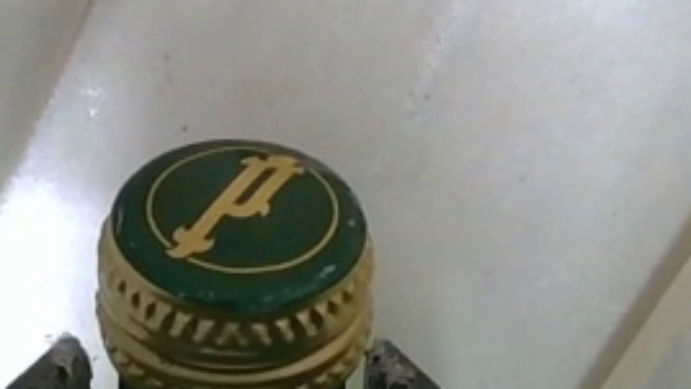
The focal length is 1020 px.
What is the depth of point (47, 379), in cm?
12.5
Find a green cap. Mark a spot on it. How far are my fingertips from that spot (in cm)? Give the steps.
Where the fingertips would meet: at (226, 363), depth ≈ 14.9 cm
Green cap: at (230, 253), depth ≈ 11.1 cm
Ahead = object depth - fingertip depth = 11.1 - 14.9 = -3.8 cm
Right of the fingertips ≈ 0.1 cm
Down from the fingertips ≈ -1.7 cm
Total distance = √(ahead² + right² + down²) = √((-3.8)² + 0.1² + (-1.7)²) = 4.2 cm
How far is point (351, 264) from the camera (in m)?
0.110
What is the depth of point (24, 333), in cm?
20.0
